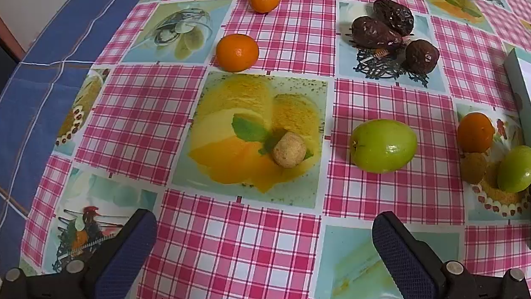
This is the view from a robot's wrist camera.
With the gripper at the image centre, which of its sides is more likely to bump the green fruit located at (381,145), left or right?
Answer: right
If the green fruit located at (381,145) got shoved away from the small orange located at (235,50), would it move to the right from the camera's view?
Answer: yes
